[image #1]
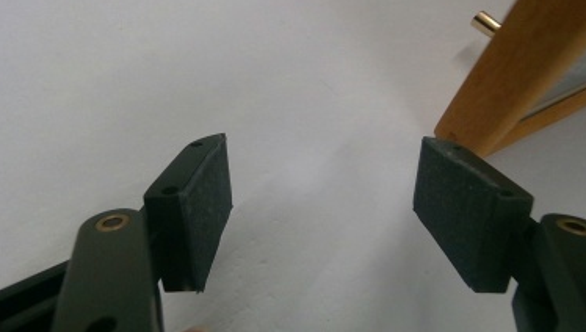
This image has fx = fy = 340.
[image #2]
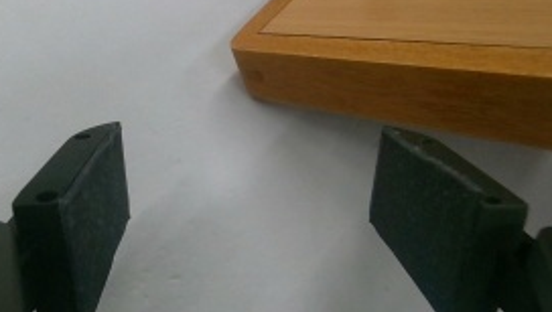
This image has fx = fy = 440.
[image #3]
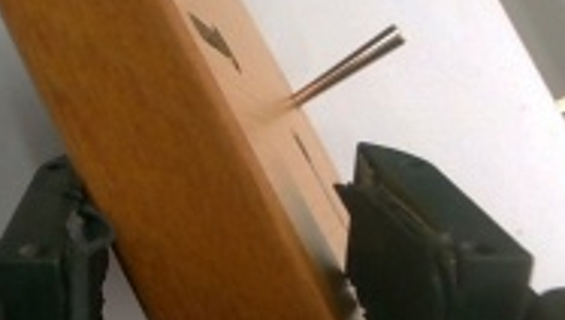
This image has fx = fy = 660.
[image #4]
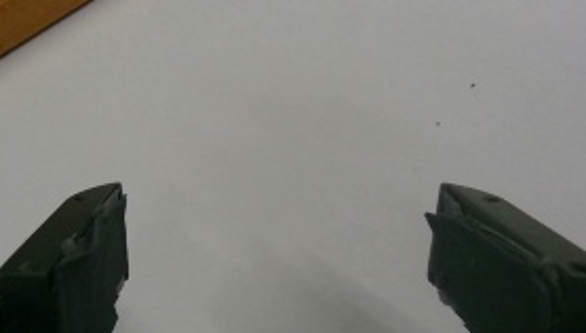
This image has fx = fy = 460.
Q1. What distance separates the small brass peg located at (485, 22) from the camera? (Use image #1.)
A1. 17.2 centimeters

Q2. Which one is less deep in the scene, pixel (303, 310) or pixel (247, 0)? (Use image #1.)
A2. pixel (303, 310)

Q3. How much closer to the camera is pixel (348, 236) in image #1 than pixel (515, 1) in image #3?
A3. 172.0 centimeters

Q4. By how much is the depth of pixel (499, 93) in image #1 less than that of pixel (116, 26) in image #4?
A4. 9.4 centimeters

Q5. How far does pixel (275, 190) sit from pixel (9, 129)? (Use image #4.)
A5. 10.6 centimeters

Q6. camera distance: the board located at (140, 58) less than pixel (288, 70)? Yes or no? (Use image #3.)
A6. yes

